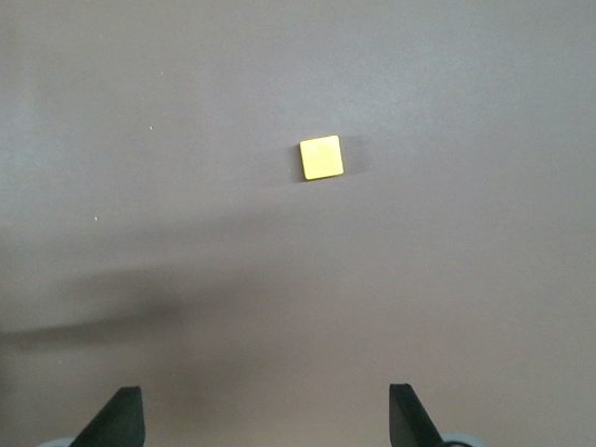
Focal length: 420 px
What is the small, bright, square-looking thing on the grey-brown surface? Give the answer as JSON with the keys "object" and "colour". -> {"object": "block", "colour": "yellow"}
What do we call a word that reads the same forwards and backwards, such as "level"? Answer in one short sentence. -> It is called a palindrome.
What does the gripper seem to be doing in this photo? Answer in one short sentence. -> It seems to be getting ready to pick up a small object from a plain surface.
How far into the scene is point column 116, row 234, counting from the camera? No need to be exact. Reply in plain English. -> 61 cm from the camera.
Please report the distance between the lens and the yellow block at column 320, row 158. No need to be exact. Reply in plain English. -> Around 54 cm.
What's the camera depth reading for point column 219, row 125? No need to be exact. Reply in plain English. -> Close to 58 cm.
Along the viewing direction, how far away is point column 533, row 56? No need to be exact. Reply in plain English. -> It's roughly 57 cm from the lens.
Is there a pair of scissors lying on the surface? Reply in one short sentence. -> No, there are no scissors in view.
